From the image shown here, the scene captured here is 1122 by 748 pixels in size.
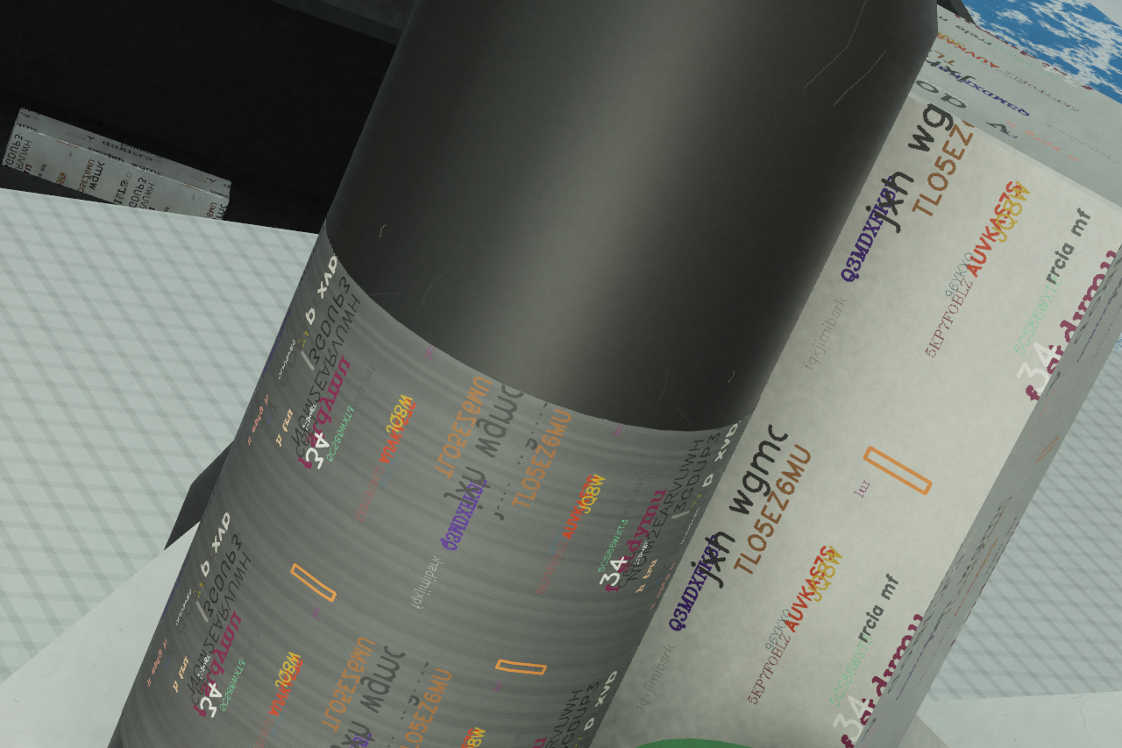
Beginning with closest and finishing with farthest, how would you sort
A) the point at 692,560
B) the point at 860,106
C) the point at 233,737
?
the point at 860,106, the point at 233,737, the point at 692,560

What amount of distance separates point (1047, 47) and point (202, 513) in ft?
18.75

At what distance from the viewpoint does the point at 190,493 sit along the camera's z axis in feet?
3.46

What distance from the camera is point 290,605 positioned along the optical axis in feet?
1.84

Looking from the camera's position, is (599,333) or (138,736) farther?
(138,736)

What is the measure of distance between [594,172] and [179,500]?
0.85 metres

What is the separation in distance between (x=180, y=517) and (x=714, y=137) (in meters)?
0.57

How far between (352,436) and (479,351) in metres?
0.03

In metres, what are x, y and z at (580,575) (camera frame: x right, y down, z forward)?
(0.004, 0.037, 0.554)

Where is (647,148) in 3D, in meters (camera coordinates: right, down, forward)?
(0.014, -0.038, 0.514)

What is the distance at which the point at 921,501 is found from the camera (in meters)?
0.61

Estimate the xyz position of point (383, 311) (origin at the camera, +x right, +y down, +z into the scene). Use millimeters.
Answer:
(-31, -11, 541)

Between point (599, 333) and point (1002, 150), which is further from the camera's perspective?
point (1002, 150)

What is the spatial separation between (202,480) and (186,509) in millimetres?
11

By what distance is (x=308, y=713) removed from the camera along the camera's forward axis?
0.56m

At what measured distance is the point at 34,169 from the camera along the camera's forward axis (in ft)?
8.52

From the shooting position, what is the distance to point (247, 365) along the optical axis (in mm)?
1486

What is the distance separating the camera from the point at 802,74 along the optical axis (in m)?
0.51

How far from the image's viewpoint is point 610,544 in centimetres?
55.3

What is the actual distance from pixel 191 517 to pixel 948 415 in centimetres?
48.6

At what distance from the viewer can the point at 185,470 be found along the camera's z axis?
4.488 feet

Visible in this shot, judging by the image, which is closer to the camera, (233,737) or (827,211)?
(827,211)

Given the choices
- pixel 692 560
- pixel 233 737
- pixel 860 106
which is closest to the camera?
pixel 860 106
